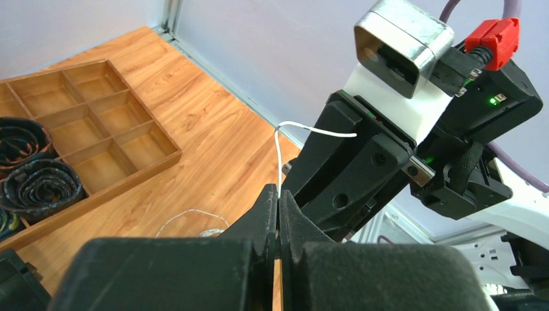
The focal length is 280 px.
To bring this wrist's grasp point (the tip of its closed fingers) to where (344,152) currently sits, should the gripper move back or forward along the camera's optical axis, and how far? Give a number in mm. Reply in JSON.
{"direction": "forward", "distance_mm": 23}

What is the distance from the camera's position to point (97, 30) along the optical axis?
0.611m

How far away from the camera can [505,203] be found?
25.8 cm

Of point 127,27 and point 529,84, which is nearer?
point 529,84

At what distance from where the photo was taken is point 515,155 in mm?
579

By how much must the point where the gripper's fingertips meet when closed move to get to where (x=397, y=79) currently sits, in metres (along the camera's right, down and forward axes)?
(0.065, -0.062, 0.003)

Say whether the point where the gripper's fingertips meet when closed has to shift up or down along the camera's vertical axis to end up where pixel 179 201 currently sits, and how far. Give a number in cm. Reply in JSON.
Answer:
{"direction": "down", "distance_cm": 6.7}

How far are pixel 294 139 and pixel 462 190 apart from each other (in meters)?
0.581

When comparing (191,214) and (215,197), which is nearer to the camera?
(191,214)

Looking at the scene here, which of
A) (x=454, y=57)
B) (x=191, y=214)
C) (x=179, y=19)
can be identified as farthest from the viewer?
(x=179, y=19)

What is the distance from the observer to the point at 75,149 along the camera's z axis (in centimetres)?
50.4

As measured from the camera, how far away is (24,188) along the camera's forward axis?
1.349 ft

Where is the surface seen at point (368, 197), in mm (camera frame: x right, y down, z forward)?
(55, 24, 173)

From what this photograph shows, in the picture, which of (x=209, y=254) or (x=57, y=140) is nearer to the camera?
(x=209, y=254)

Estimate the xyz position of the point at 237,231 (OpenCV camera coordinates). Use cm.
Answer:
(-1.3, 2.3, 8.6)

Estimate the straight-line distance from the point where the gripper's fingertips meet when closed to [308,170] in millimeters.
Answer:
35

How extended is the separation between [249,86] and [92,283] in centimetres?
82.0

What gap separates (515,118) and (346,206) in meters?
0.142

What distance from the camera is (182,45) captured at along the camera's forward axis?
2.643 feet

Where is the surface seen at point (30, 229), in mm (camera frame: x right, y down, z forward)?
(-349, 100, 388)

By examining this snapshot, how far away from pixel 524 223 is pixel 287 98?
0.596 meters

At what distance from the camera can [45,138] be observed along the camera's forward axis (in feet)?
1.412

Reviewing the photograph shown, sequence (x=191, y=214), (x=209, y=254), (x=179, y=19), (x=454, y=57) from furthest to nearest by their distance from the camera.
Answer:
1. (x=179, y=19)
2. (x=191, y=214)
3. (x=454, y=57)
4. (x=209, y=254)

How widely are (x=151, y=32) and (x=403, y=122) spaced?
77.1 cm

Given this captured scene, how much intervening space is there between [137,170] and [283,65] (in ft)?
1.422

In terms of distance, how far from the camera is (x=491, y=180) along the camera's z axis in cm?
24.6

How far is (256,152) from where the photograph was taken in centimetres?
69.8
